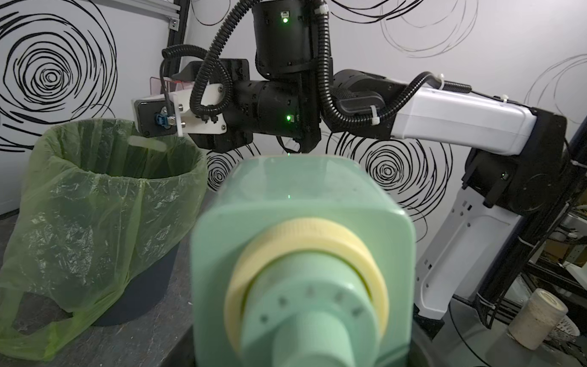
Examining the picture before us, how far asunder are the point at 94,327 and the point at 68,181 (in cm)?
24.1

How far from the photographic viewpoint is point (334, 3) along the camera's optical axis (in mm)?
656

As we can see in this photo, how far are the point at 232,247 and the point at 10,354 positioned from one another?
0.48 metres

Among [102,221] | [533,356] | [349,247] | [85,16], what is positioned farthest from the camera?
[533,356]

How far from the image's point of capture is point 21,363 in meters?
0.38

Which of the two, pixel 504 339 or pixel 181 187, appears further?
pixel 504 339

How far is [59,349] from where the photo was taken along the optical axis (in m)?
0.41

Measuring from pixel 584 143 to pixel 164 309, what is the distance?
0.88 m

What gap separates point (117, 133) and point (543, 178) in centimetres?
62.6

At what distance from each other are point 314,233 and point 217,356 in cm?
3.6

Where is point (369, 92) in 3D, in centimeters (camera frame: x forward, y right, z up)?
(28.7, 7.9, 8.8)

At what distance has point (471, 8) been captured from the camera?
58.0 cm

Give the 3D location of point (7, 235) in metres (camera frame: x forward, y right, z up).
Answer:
(0.527, -0.505, -0.084)

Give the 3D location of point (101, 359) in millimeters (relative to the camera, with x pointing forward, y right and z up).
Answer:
(414, -259, -222)

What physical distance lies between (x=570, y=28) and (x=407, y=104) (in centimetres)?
54.5

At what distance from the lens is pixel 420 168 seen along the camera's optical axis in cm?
71.4

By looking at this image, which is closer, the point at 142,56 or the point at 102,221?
the point at 102,221

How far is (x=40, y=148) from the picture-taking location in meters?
0.35

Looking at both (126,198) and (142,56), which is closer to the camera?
(126,198)

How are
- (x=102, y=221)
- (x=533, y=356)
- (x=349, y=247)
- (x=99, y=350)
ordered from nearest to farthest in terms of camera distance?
(x=349, y=247)
(x=102, y=221)
(x=99, y=350)
(x=533, y=356)

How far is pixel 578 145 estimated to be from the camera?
58.8 cm

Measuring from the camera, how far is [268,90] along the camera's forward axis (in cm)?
29.7

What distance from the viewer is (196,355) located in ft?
0.23
